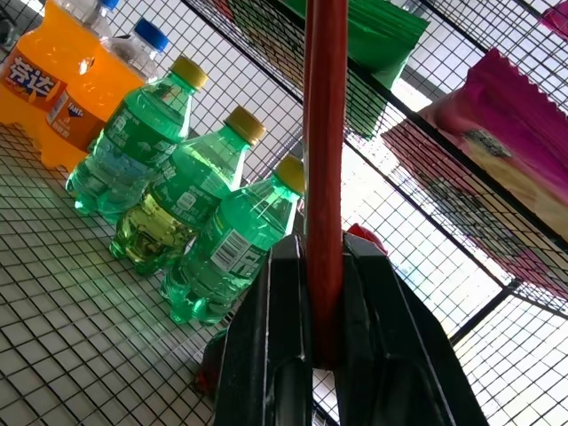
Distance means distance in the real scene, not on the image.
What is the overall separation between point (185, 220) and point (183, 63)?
0.436 feet

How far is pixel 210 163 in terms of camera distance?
273 mm

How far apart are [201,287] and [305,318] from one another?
22.0cm

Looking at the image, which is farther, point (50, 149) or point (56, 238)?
point (50, 149)

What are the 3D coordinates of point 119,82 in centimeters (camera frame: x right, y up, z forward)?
(-14.5, 11.6, 31.1)

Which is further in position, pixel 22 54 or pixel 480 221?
pixel 22 54

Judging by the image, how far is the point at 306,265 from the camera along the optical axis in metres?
0.071

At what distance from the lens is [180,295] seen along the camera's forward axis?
0.911 feet

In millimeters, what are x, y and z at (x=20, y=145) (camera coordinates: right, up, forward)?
(-234, 59, 310)

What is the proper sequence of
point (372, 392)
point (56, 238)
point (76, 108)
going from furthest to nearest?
point (76, 108) > point (56, 238) > point (372, 392)

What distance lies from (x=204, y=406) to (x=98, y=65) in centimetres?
29.4

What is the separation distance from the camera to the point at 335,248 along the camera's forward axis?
69 mm

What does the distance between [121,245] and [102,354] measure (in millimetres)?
98

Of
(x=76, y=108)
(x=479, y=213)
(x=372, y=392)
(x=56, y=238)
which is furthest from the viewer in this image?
(x=76, y=108)

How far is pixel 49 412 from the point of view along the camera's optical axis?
156 mm

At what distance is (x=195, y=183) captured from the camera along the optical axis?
0.883 ft

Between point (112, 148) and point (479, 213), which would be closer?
point (479, 213)

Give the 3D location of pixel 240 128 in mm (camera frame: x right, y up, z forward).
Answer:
(-32, 67, 281)

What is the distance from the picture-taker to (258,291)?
69 millimetres

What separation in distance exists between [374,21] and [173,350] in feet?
0.778

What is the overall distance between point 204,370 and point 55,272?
0.116 metres

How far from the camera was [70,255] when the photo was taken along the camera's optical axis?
0.818ft

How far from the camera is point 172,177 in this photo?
26.7cm
